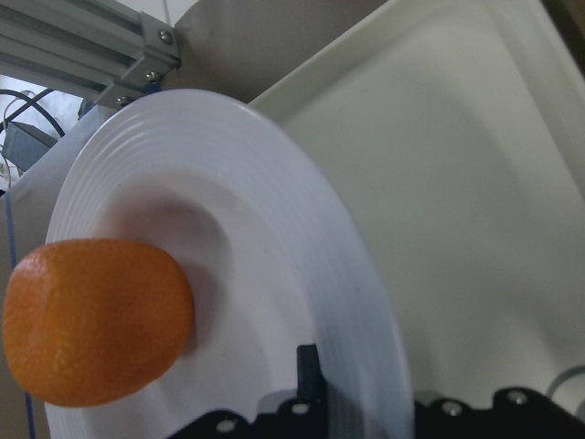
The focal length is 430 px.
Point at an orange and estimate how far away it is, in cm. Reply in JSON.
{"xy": [96, 321], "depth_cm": 15.9}
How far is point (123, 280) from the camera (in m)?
0.173
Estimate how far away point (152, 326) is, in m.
0.176
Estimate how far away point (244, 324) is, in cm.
18.5
